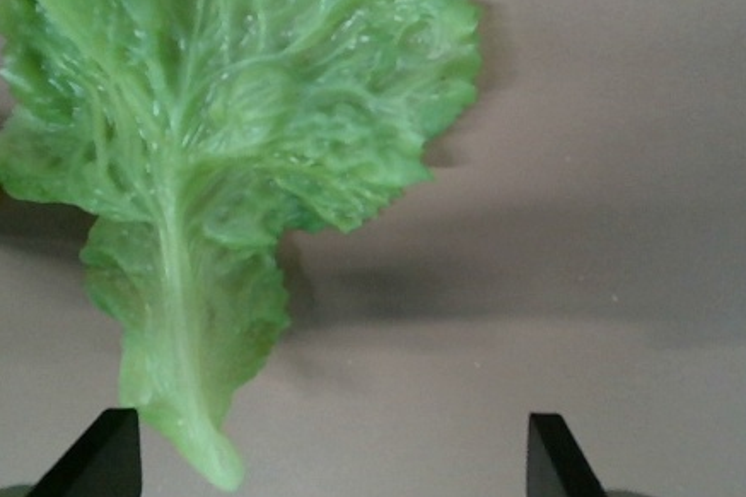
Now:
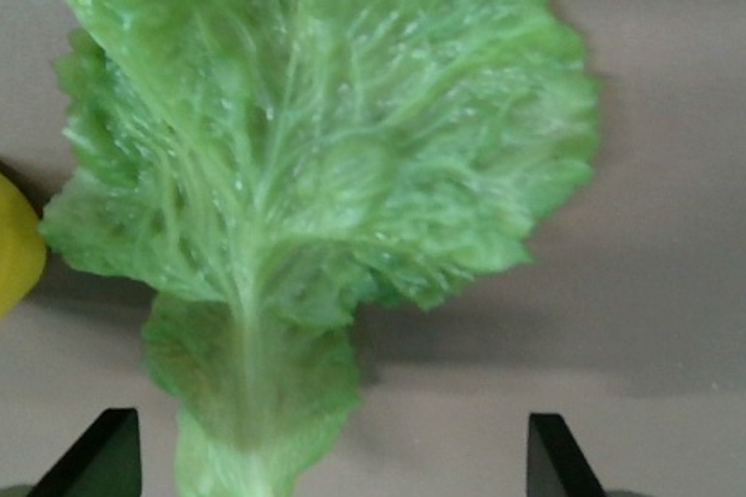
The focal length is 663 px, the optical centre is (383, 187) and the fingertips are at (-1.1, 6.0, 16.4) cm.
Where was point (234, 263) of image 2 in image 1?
[158, 186]
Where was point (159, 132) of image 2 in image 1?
[88, 69]
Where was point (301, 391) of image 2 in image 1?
[232, 310]
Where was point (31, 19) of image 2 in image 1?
out of view
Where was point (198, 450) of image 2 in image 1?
[138, 364]
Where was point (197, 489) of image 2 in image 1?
[137, 400]
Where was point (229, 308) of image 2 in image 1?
[156, 228]
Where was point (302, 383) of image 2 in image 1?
[232, 302]
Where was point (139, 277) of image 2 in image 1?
[72, 202]
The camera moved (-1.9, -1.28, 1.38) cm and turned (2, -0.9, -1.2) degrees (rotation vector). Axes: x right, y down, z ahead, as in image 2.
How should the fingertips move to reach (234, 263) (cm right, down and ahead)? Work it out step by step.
Same point in image 1: (158, 186)
Lens distortion: small
With the camera's turn undone = (158, 186) rotated by (-2, 0.9, 1.2) degrees = (169, 205)
Disparity in x = 169 - 234 = -65 px
Pixels from centre = 169 - 383 = -214 px
Depth = (focal length · move right - pixels from centre · move ahead) / disparity = (663 · (-1.9) - (-214) · 1.38) / (-65) = (-1259.7 - (-295.32)) / (-65) = -964.38 / (-65) = 14.8 cm
Right of the camera = (x - centre x) · depth / focal length = (234 - 383) · 14.8 / 663 = -3.3 cm
Down from the camera = (y - centre y) · depth / focal length = (263 - 187) · 14.8 / 663 = 1.7 cm
Offset = (right, down, depth) - fingertips = (-3.3, 1.7, 14.8) - (-1.1, 6.0, 16.4) = (-2.2, -4.3, -1.6) cm
Between the fingers? no
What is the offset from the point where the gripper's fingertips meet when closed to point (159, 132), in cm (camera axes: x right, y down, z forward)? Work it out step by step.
Same point in image 1: (88, 69)
Lens distortion: small
With the camera's turn undone = (88, 69) rotated by (-2, 0.9, 1.2) degrees = (104, 88)
Disparity in x = 104 - 159 = -55 px
Pixels from centre = 104 - 383 = -279 px
Depth = (focal length · move right - pixels from centre · move ahead) / disparity = (663 · (-1.9) - (-279) · 1.38) / (-55) = (-1259.7 - (-385.02)) / (-55) = -874.68 / (-55) = 15.9 cm
Right of the camera = (x - centre x) · depth / focal length = (159 - 383) · 15.9 / 663 = -5.4 cm
Down from the camera = (y - centre y) · depth / focal length = (132 - 187) · 15.9 / 663 = -1.3 cm
Offset = (right, down, depth) - fingertips = (-5.4, -1.3, 15.9) - (-1.1, 6.0, 16.4) = (-4.3, -7.3, -0.5) cm
Between the fingers? no
